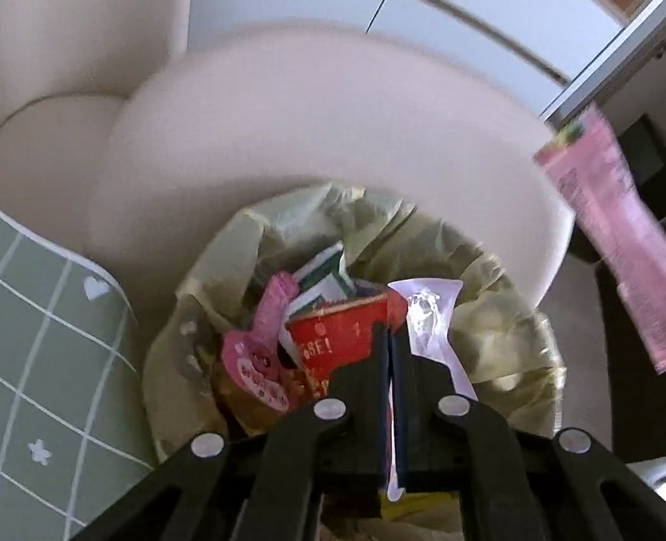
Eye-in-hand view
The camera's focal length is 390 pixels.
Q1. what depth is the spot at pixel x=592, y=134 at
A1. 0.110 m.

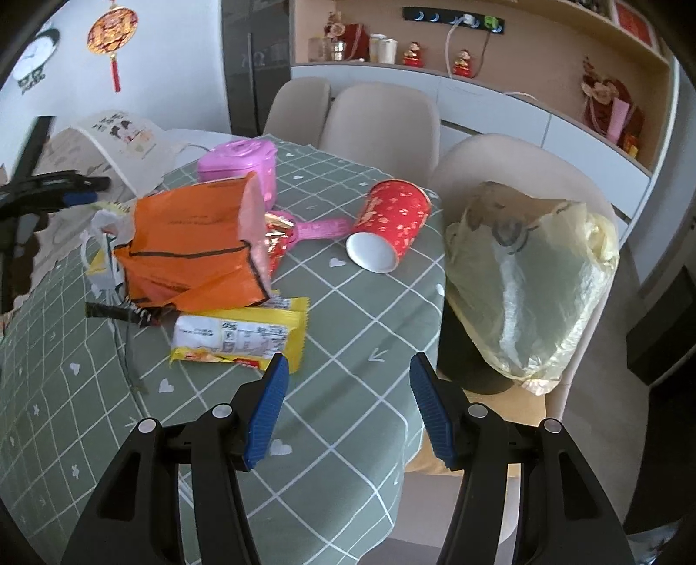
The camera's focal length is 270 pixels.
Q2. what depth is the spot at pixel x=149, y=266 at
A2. 0.169 m.

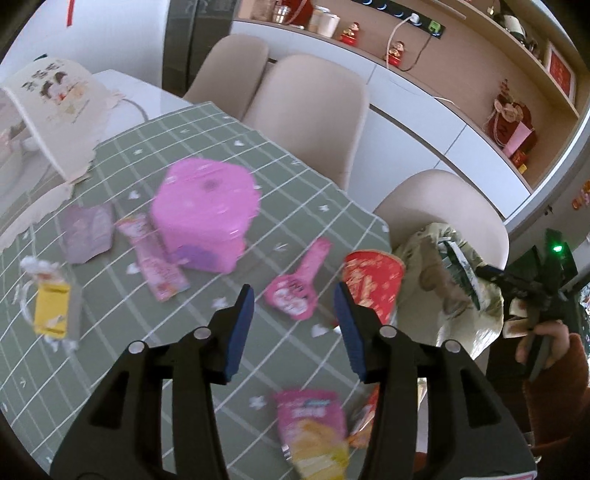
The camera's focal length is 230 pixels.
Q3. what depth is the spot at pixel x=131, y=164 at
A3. 0.276 m.

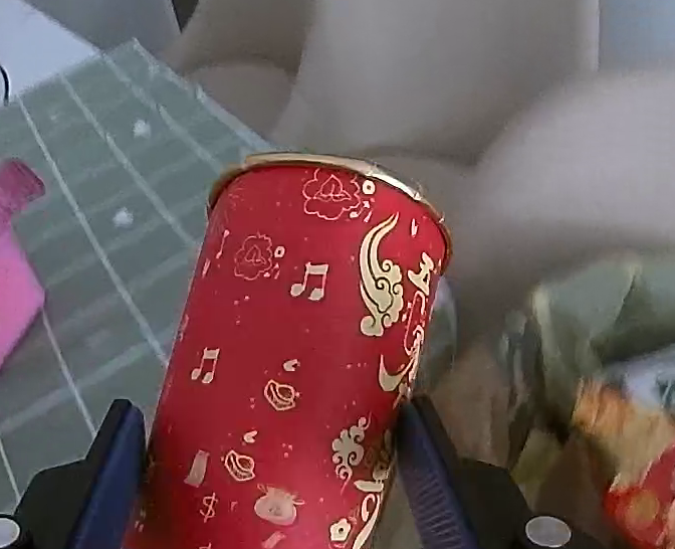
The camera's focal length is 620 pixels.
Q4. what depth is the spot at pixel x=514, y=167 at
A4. 0.293 m.

